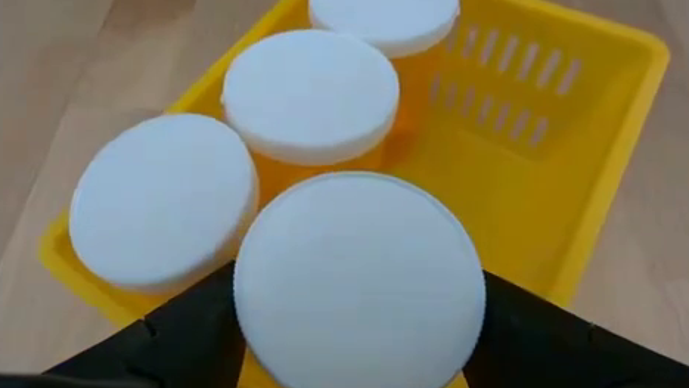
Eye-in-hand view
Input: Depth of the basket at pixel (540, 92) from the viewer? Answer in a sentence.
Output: From the viewpoint of this photo, the basket at pixel (540, 92) is 16.3 centimetres away.
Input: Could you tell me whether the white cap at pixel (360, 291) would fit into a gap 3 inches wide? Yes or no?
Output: yes
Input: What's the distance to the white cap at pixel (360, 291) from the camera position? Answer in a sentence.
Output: The white cap at pixel (360, 291) appears at a camera distance of 8.1 centimetres.
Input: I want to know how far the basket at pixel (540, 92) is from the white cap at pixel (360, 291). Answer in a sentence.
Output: The distance from the basket at pixel (540, 92) to the white cap at pixel (360, 291) is 12.2 centimetres.
